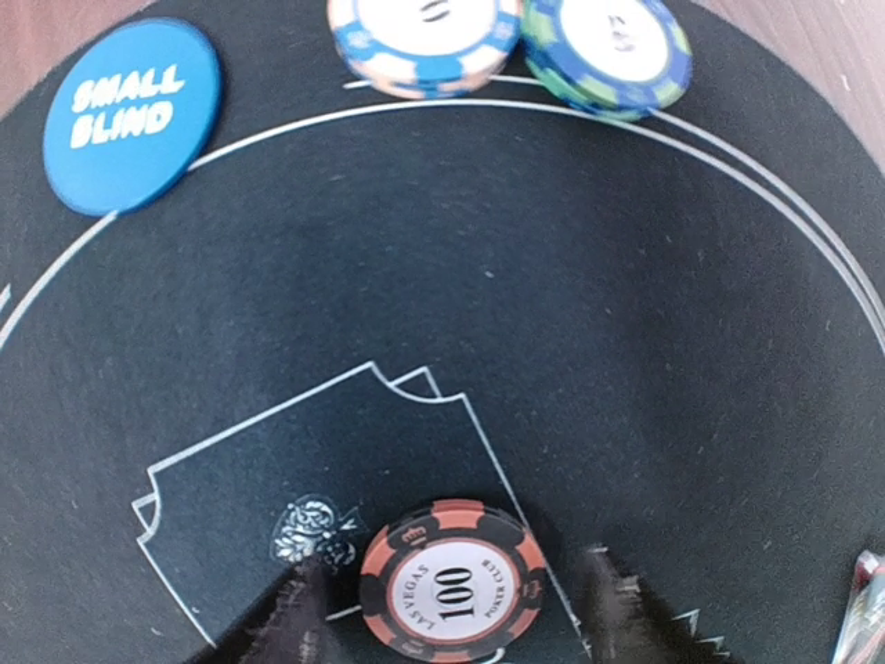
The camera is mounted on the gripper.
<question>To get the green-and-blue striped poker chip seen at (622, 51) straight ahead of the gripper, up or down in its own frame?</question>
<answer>up</answer>
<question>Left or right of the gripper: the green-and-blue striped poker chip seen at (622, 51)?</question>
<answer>right</answer>
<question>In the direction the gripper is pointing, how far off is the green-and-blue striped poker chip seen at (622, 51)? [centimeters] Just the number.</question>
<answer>4.2</answer>
